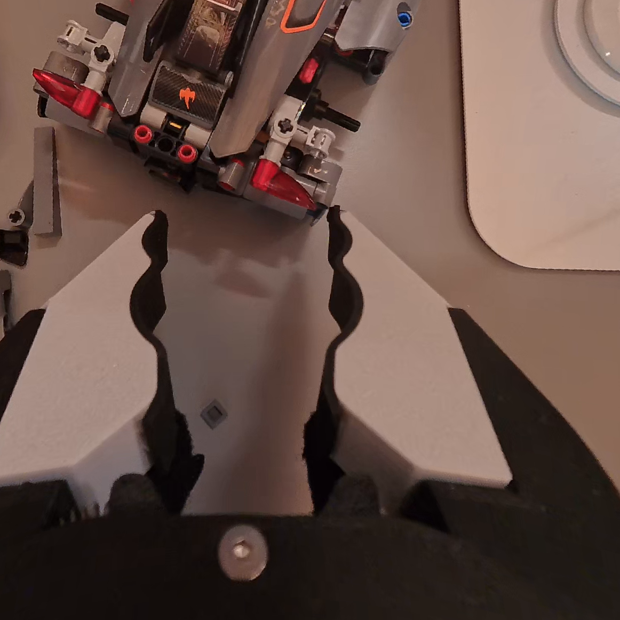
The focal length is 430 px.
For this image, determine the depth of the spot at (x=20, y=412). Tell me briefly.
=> Estimated at 66 mm.
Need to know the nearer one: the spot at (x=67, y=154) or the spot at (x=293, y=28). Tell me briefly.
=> Going with the spot at (x=293, y=28).
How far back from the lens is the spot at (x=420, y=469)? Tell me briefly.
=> 69 mm.
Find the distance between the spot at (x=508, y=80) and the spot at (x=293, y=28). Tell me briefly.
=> About 120 mm apart.
